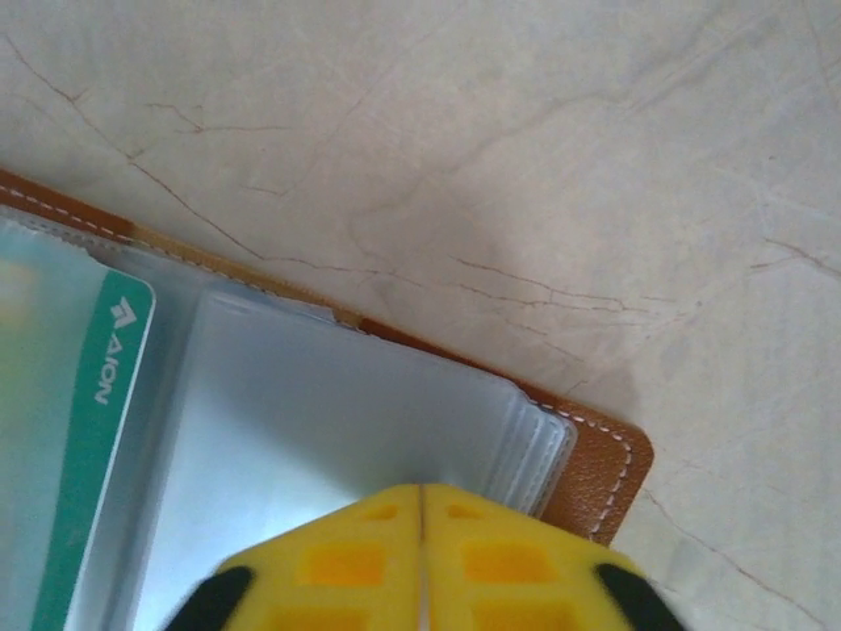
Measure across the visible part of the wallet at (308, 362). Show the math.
Actual size ≈ 2.0 cm
Edges: (292, 405), (332, 302)
Apparent size = √((332 − 292)² + (405 − 302)²) = 110 px
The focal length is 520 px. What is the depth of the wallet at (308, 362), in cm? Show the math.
Depth = focal length × actual size ÷ apparent size = 520 × 2.0 ÷ 110 = 9.5 cm
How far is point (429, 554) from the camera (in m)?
0.067
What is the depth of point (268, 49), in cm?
9.0
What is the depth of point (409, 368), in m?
0.093
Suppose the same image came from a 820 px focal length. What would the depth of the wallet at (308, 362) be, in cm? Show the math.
Depth = focal length × actual size ÷ apparent size = 820 × 2.0 ÷ 110 = 14.9 cm
